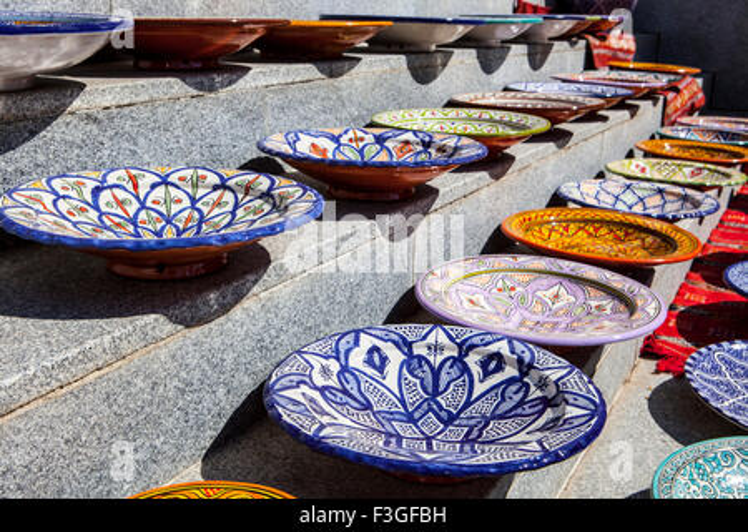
### How long is the orange glazed plate seen at (602, 236) in actual size (feet)?
0.9

### The orange glazed plate seen at (602, 236) or the decorated ceramic bowl seen at (434, 401): which one is nearer the camera?
decorated ceramic bowl

